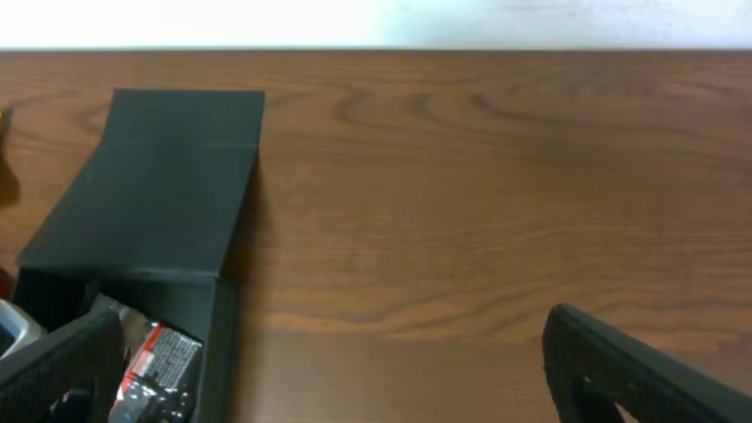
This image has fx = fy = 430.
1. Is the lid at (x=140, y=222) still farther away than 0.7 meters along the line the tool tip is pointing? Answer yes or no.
No.
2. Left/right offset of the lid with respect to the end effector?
Left by 0.194 meters.
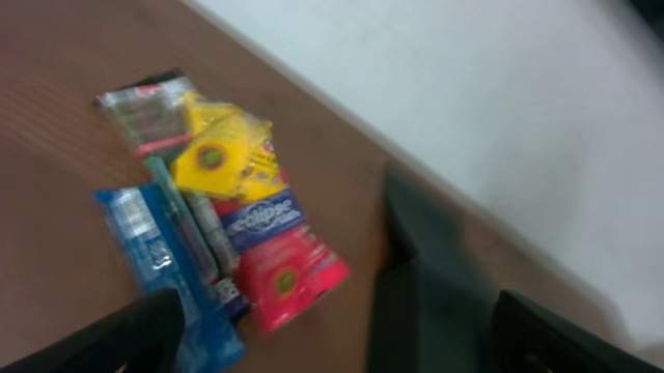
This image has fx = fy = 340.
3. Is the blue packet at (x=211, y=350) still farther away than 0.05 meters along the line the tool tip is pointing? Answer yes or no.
Yes.
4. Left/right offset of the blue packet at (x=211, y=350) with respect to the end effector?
Left by 0.096 meters.
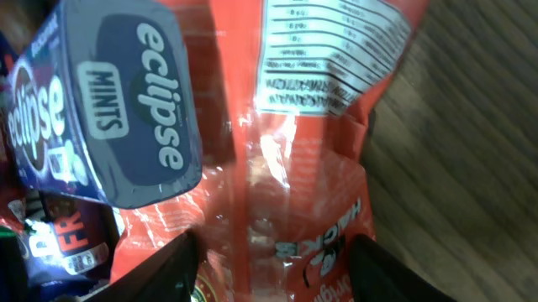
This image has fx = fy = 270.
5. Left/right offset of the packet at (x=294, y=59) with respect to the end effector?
Right by 0.007 meters.
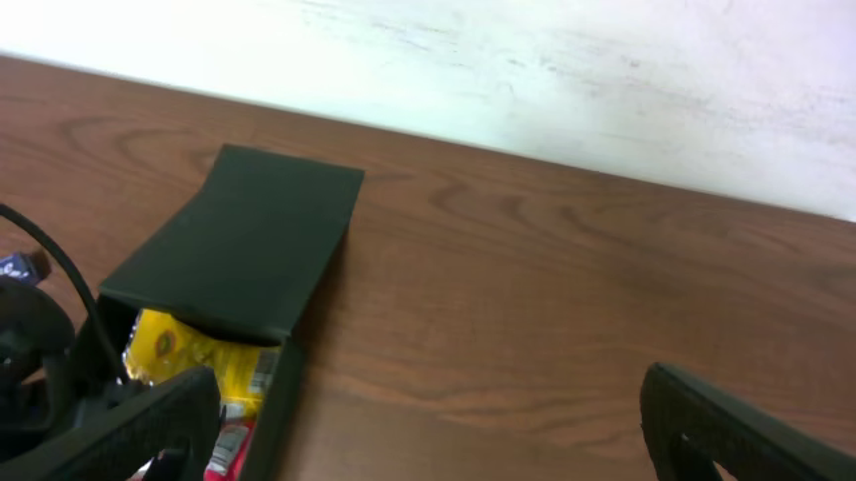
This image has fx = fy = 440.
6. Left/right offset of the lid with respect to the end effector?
Left by 0.210 meters.
